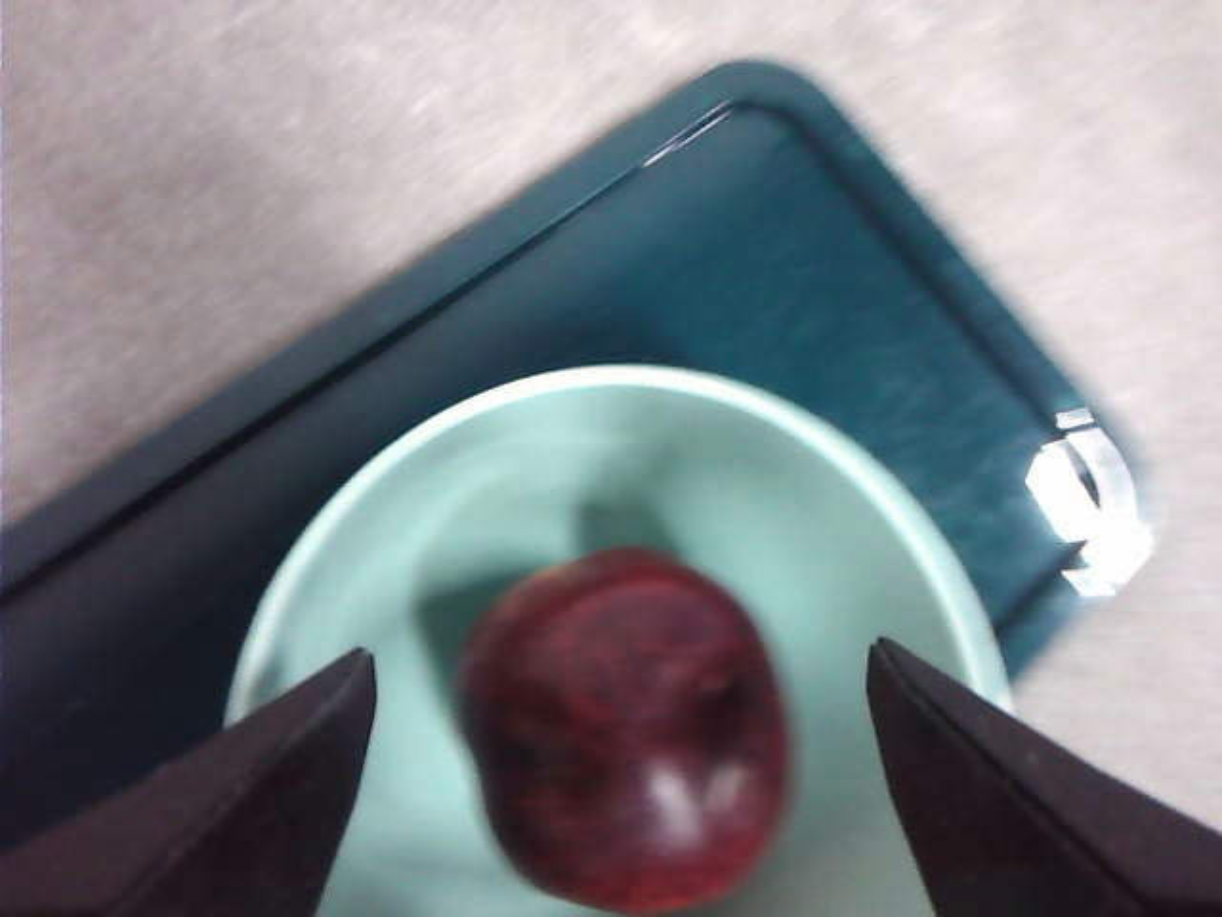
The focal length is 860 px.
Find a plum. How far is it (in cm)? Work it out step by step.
Location: (621, 707)
Edge pixels: (480, 774), (778, 691)
Apparent size = sqrt((778 - 480)**2 + (774 - 691)**2) = 309 px
Physical size ~ 5.4 cm
Distance from the camera = focal length * physical size / apparent size = 860 * 5.4 / 309 = 15.0 cm
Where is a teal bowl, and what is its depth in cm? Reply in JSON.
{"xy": [569, 463], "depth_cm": 17.5}
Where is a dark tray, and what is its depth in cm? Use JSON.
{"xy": [732, 237], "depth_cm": 21.8}
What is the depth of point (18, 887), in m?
0.07
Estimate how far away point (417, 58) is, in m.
0.21
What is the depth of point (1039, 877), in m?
0.08
